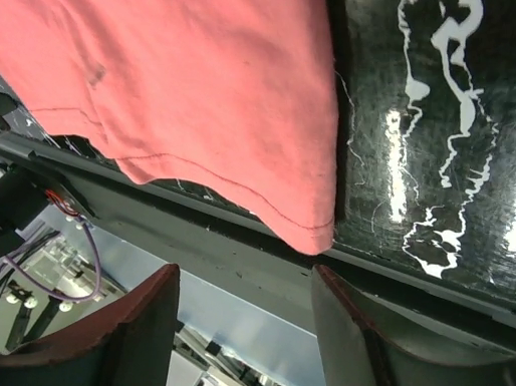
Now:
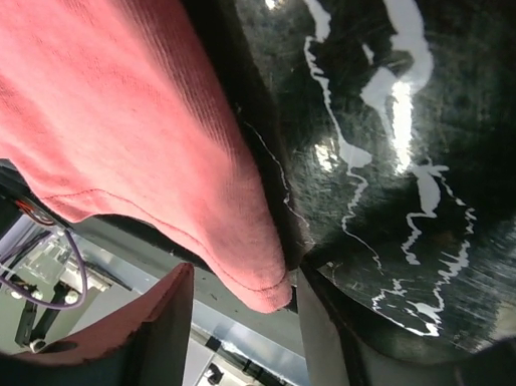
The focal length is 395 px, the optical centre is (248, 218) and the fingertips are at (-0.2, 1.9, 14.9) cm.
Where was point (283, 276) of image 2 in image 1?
[332, 217]
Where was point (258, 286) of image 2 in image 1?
[312, 223]
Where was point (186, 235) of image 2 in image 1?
[246, 188]
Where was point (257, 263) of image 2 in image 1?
[318, 198]
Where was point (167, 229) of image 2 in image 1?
[227, 186]
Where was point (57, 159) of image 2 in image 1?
[140, 123]
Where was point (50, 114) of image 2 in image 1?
[151, 79]
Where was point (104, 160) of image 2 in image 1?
[188, 120]
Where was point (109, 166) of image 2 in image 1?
[191, 126]
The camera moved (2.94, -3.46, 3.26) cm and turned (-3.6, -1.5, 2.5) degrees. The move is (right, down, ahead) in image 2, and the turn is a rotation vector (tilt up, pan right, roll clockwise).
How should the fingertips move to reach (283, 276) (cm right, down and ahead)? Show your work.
Same point in image 1: (332, 217)
Lens distortion: small
Without the rotation = (332, 217) rotated by (3.6, 1.5, -2.5) degrees = (342, 188)
Shift in y = 188 - 276 = -88 px
Pixels from centre = 188 - 218 = -30 px
Depth = (focal length × move down - pixels from centre × move ahead) / shift = (395 × (-3.46) - (-30) × 3.26) / (-88) = (-1366.7 - (-97.8)) / (-88) = -1268.9 / (-88) = 14.4 cm
Right of the camera = (x - centre x) × depth / focal length = (283 - 248) × 14.4 / 395 = 1.3 cm
Down from the camera = (y - centre y) × depth / focal length = (276 - 218) × 14.4 / 395 = 2.1 cm
From the fingertips = (right, down, depth) - fingertips = (1.3, 2.1, 14.4) - (-0.2, 1.9, 14.9) = (1.5, 0.2, -0.5) cm
Between the fingers? yes
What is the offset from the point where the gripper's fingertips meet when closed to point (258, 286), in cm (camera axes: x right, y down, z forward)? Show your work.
Same point in image 1: (312, 223)
Lens distortion: small
Without the rotation = (312, 223) rotated by (3.6, 1.5, -2.5) degrees = (322, 195)
Shift in y = 195 - 286 = -91 px
Pixels from centre = 195 - 218 = -23 px
Depth = (focal length × move down - pixels from centre × move ahead) / shift = (395 × (-3.46) - (-23) × 3.26) / (-91) = (-1366.7 - (-74.98)) / (-91) = -1291.72 / (-91) = 14.2 cm
Right of the camera = (x - centre x) × depth / focal length = (258 - 248) × 14.2 / 395 = 0.4 cm
Down from the camera = (y - centre y) × depth / focal length = (286 - 218) × 14.2 / 395 = 2.4 cm
From the fingertips = (right, down, depth) - fingertips = (0.4, 2.4, 14.2) - (-0.2, 1.9, 14.9) = (0.6, 0.5, -0.7) cm
Between the fingers? yes
